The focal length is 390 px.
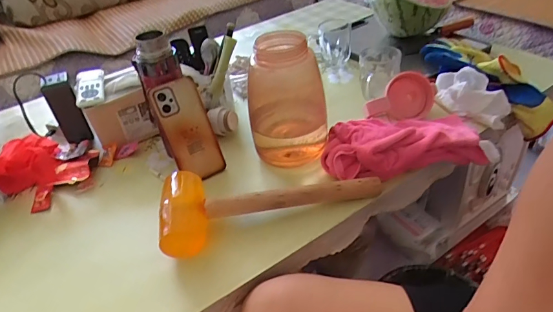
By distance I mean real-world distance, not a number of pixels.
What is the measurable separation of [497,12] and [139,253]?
1.470 m

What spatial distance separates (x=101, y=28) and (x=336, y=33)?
3.689 feet

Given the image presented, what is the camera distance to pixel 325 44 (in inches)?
38.01

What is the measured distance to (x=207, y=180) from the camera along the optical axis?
0.642m

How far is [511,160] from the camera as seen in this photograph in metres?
0.938

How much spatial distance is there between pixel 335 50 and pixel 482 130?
0.434 metres

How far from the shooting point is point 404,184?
1.975 ft

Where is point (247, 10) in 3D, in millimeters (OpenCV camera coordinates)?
(-127, -629, 1682)

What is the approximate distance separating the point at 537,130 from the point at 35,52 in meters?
1.517

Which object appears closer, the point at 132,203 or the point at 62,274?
the point at 62,274

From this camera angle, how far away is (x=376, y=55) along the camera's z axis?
2.688ft

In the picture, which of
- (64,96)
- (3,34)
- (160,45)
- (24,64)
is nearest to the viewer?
(160,45)

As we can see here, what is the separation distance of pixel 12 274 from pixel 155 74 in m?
0.358

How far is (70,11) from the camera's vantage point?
5.681ft

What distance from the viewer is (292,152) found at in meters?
0.659

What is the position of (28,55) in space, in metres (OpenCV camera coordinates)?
(-0.873, -0.354, 1.373)

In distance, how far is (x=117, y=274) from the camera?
519 millimetres

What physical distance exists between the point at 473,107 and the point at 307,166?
34.6cm

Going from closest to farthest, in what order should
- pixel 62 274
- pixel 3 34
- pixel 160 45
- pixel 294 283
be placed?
pixel 294 283 < pixel 62 274 < pixel 160 45 < pixel 3 34

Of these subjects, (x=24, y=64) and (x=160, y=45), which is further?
(x=24, y=64)

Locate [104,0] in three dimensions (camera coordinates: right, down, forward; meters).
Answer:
(-0.775, -0.702, 1.761)

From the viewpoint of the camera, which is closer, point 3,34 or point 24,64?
point 24,64

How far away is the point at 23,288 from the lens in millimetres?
534
